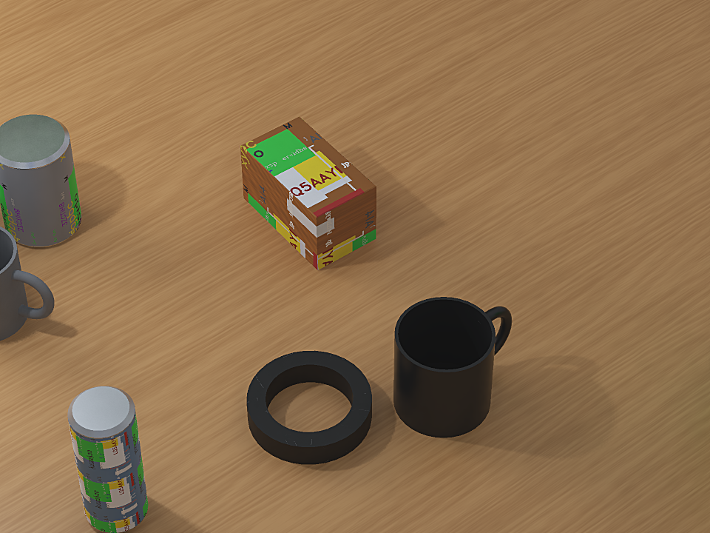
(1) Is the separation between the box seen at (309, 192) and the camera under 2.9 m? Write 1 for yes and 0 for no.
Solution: 1
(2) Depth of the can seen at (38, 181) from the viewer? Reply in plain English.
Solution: It's 1.72 m away.
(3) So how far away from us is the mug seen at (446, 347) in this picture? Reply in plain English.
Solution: It's 1.67 m away.
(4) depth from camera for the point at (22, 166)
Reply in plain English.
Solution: That's 1.71 m.
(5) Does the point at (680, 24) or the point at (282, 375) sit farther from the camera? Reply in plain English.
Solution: The point at (680, 24) sits farther back.
